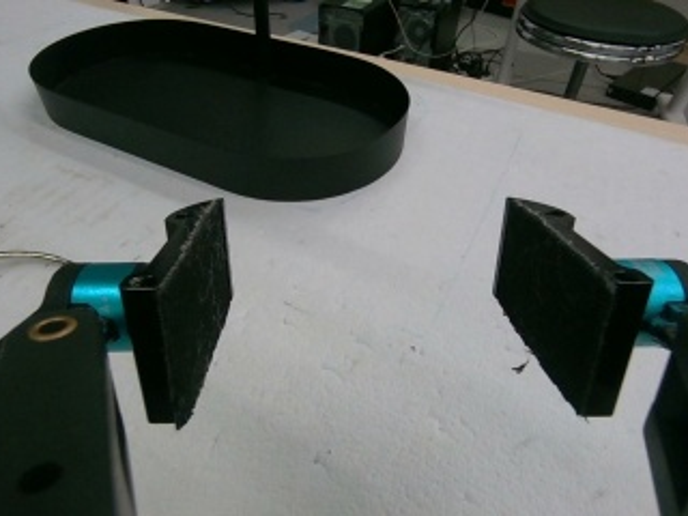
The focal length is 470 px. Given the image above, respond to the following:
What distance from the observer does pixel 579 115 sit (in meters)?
0.386

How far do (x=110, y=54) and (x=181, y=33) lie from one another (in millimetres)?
66

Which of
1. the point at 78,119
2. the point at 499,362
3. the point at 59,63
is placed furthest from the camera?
the point at 59,63

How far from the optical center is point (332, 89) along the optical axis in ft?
1.234

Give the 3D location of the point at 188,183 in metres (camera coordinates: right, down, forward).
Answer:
(-0.096, -0.046, 0.283)

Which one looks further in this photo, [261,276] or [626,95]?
[626,95]

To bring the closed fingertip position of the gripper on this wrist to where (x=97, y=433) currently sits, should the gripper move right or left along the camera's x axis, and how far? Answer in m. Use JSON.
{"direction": "left", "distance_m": 0.032}

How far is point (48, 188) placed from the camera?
276 mm

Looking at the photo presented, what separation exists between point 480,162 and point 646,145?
0.419 ft

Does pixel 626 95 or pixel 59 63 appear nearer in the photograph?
pixel 59 63

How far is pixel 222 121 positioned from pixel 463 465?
0.919ft

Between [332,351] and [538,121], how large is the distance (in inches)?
10.23

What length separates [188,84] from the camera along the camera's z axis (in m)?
0.383

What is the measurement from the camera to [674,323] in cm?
7.7

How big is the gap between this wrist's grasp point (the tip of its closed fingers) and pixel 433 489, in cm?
9.2

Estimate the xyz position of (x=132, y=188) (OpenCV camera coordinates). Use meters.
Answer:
(-0.129, -0.043, 0.279)

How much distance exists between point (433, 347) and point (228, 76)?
305 mm

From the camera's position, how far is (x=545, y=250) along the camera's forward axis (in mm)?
93

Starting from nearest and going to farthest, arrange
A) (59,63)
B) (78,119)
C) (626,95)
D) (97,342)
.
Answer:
(97,342), (78,119), (59,63), (626,95)

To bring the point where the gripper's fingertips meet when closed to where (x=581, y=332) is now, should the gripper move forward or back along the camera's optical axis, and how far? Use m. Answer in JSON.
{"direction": "back", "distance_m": 0.031}

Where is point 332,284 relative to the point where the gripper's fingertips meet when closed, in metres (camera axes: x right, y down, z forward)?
(-0.011, 0.007, 0.116)

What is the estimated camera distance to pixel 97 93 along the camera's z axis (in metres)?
0.367

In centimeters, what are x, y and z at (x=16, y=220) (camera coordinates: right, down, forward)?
(-18.4, -2.1, 25.4)

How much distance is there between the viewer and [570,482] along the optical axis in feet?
0.544

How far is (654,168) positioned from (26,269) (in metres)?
0.380

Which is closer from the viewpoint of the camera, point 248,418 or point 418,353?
point 248,418

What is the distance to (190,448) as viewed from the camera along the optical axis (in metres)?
0.168
